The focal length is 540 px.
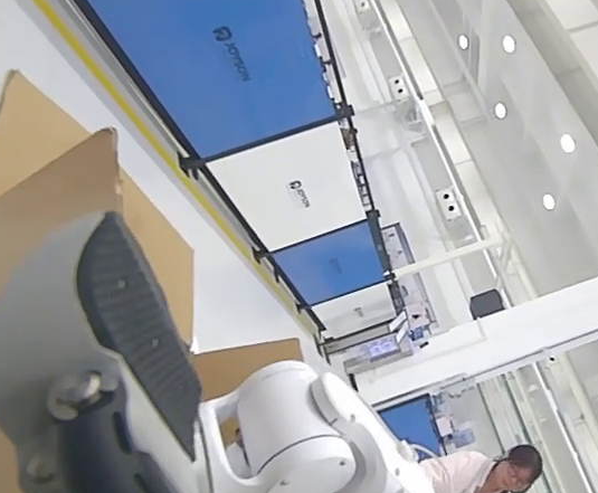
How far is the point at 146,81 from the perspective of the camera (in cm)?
295.3

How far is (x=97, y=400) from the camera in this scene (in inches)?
3.39

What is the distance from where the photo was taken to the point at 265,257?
4.53m

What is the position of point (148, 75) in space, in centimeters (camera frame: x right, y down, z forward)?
(-78.1, -89.6, 291.4)

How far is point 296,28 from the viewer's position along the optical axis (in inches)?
110.02

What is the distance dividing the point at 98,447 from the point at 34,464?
0.55 inches

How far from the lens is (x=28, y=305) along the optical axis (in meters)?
0.10

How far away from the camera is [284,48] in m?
2.90

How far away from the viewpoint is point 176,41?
2.76 m

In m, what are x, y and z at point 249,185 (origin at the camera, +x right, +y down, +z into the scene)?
(-0.329, -0.429, 3.802)

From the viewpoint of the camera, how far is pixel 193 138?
335.9 centimetres

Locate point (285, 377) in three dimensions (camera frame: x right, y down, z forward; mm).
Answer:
(-10, 106, 444)

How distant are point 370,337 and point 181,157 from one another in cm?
326.6

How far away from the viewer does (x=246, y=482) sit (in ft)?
1.31
